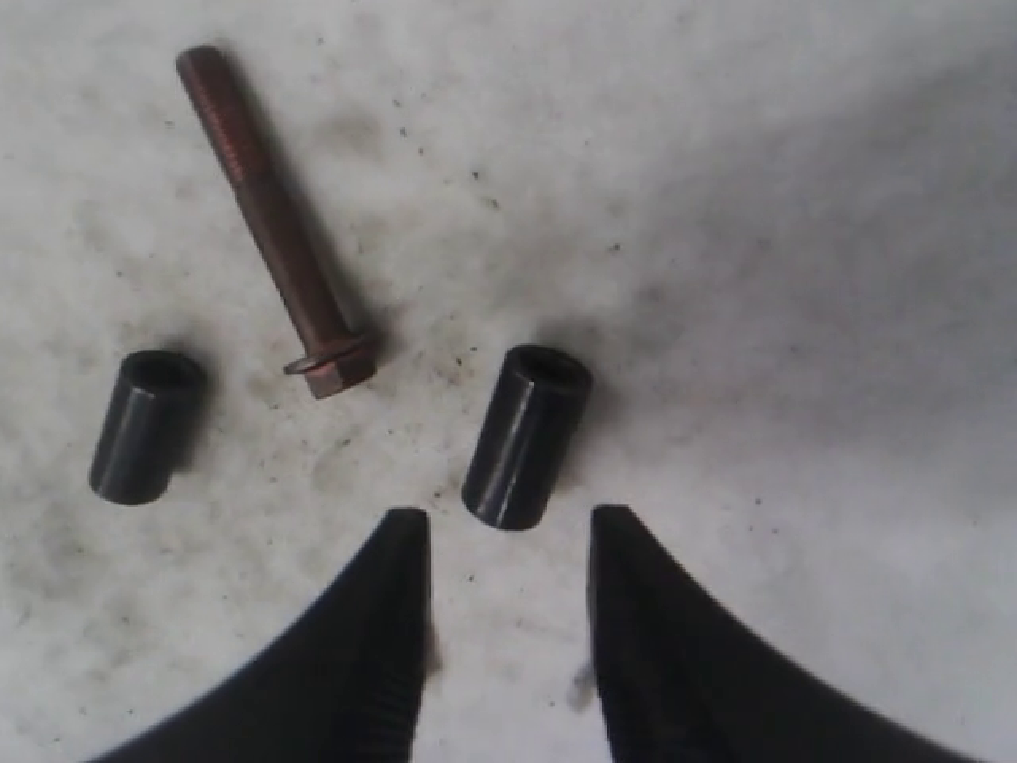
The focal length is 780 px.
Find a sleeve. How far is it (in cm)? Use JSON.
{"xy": [528, 433], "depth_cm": 14.9}
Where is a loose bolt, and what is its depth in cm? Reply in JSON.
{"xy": [272, 224], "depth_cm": 15.8}
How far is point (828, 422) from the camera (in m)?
0.146
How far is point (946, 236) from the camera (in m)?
0.132
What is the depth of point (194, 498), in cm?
19.8
